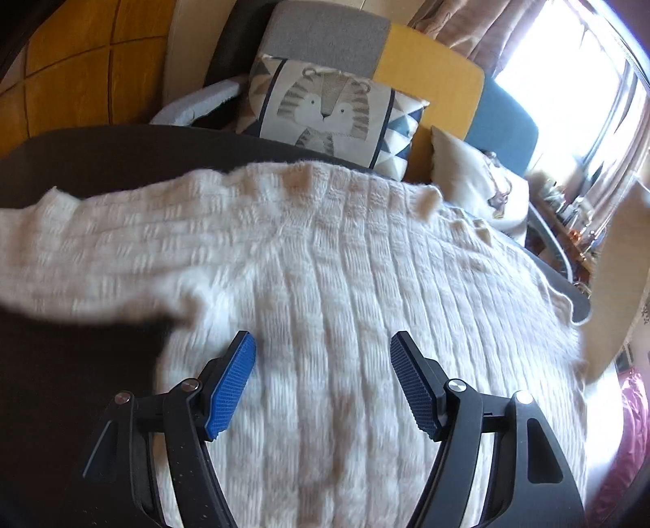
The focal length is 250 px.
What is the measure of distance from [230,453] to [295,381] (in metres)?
0.046

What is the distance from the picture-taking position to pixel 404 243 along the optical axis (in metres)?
0.188

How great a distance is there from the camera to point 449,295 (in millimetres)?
169

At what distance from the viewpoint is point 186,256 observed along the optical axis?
130 mm

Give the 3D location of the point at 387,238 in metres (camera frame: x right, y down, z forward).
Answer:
(0.051, -0.024, 0.186)

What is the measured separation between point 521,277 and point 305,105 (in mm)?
606

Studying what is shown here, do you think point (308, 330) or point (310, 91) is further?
point (310, 91)

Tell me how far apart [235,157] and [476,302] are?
276 mm

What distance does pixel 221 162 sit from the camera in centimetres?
22.8

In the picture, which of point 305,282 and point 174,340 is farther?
point 305,282

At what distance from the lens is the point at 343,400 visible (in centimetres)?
10.5

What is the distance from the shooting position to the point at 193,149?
233mm

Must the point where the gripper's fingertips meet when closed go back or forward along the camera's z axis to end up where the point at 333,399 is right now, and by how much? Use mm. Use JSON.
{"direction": "back", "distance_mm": 26}

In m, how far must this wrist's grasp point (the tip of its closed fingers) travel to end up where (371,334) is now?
0.028

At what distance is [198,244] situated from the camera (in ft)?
0.454

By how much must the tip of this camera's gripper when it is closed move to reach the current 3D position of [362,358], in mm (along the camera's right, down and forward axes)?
(22, 12, -8)

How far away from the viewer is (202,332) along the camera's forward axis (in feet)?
0.336

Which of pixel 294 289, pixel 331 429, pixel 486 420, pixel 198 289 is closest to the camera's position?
pixel 486 420

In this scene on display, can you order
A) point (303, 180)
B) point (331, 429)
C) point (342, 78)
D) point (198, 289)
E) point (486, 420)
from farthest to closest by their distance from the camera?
point (342, 78) → point (303, 180) → point (198, 289) → point (331, 429) → point (486, 420)

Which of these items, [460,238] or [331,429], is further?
[460,238]

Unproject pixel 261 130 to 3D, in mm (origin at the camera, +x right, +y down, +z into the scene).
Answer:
(-158, -364, 565)

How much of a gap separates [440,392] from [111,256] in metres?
0.185

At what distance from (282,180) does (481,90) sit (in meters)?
0.887

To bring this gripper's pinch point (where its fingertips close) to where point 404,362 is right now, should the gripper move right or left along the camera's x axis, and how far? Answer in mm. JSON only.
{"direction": "right", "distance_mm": 34}

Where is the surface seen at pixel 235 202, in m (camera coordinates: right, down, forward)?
(-0.062, -0.049, 0.169)

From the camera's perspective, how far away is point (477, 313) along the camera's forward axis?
0.548 feet

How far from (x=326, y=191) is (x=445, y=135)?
669 mm
